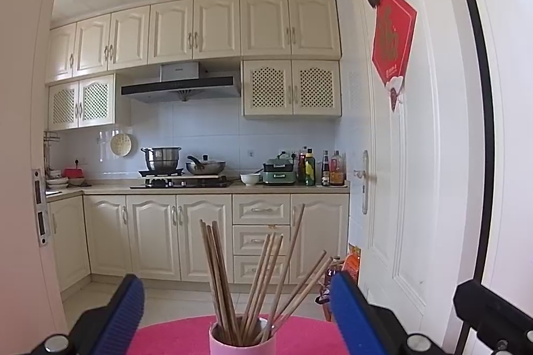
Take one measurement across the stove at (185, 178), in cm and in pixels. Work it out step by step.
Actual size ≈ 66.2 cm
Endpoints: (144, 179), (226, 178)
Apparent size = √((226 − 144)² + (179 − 178)²) = 82 px
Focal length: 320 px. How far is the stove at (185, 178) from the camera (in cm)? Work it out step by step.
Distance = focal length × actual size ÷ apparent size = 320 × 66.2 ÷ 82 = 258.3 cm
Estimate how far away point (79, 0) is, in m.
2.125
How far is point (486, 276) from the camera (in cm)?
44.4
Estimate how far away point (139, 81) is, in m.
2.679
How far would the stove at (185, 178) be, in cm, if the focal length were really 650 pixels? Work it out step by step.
Distance = focal length × actual size ÷ apparent size = 650 × 66.2 ÷ 82 = 524.8 cm
